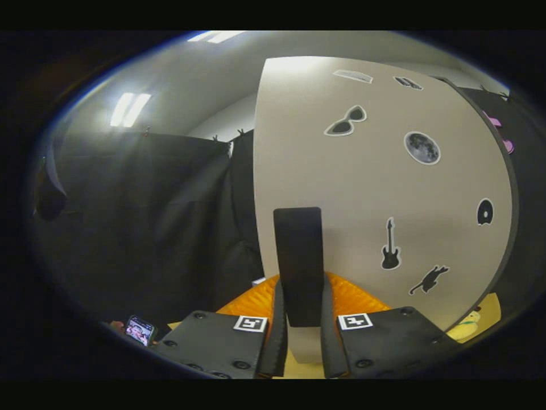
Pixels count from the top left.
greater camera distance (the spot at pixel <430, 226>, the spot at pixel <305, 107>)	the spot at pixel <305, 107>
depth at the cabinet door @ <377, 188>	14.0 centimetres
the cabinet door @ <377, 188> to the spot at pixel <221, 210> straight line	121.9 centimetres
viewer distance to the spot at pixel <221, 210>	127.1 centimetres
camera-to-spot at pixel <323, 190> distance	15.1 centimetres
the spot at pixel <359, 264> distance from lens	14.1 centimetres
dist the spot at pixel <323, 190> to the spot at pixel <410, 272>	12.2 centimetres
the spot at pixel <348, 196> distance from lens	14.6 centimetres
